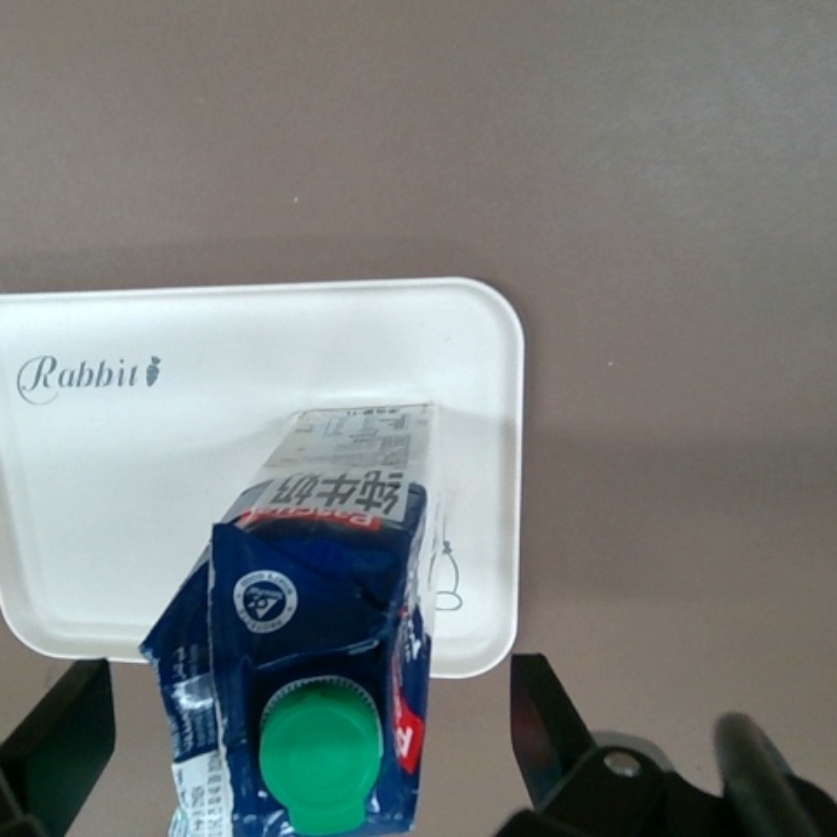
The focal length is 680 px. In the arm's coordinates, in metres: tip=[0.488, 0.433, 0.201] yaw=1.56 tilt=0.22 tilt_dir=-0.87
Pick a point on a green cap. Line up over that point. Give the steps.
Green cap: pixel (309, 689)
Going straight down, the gripper lands at: (316, 655)
Error right in the picture ≈ -0.001 m
Error up in the picture ≈ -0.005 m
Picture right, in the arm's axes = (cos(yaw), sin(yaw)) = (cos(1.56), sin(1.56)) = (0.011, 1.000)
Picture up, in the arm's axes = (-sin(yaw), cos(yaw)) = (-1.000, 0.011)
Move = error right × picture right + error up × picture up = -0.001 × (0.011, 1.000) + (-0.005) × (-1.000, 0.011) = (0.005, -0.001) m
Target = tip + move = (0.488, 0.433) + (0.005, -0.001) = (0.493, 0.432) m
Distance to move = √(0.005² + (-0.001)²) = 0.005 m
Lined up already (within 0.02 m)? 0.005 < 0.02, so yes
